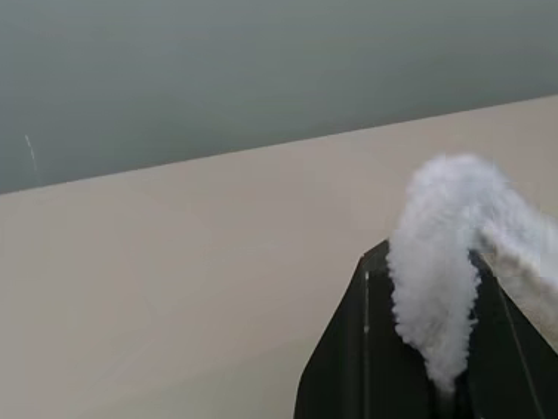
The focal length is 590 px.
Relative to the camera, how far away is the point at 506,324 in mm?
67

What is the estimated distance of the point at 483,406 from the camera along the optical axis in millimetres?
59

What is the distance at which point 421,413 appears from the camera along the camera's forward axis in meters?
0.06

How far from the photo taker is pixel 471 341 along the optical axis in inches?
2.58

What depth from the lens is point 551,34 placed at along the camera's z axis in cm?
80.2

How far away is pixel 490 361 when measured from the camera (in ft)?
0.21

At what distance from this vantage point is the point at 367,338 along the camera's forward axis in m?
0.07

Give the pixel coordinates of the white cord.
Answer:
(437, 250)
